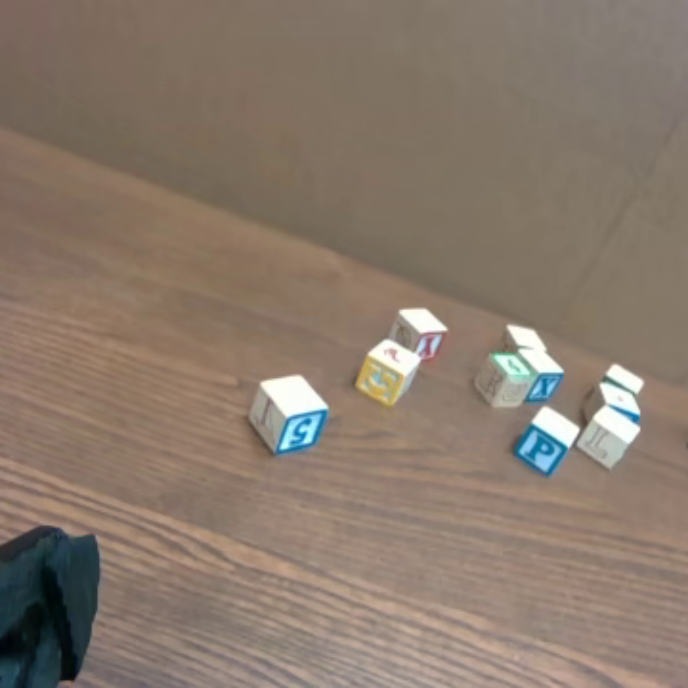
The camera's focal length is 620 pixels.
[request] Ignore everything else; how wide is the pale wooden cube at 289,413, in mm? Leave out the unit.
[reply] 40
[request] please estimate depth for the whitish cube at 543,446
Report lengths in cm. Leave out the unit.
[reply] 42.3
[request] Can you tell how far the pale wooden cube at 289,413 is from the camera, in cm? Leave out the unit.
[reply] 34.1
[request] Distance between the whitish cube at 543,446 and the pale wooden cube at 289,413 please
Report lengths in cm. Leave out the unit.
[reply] 18.3
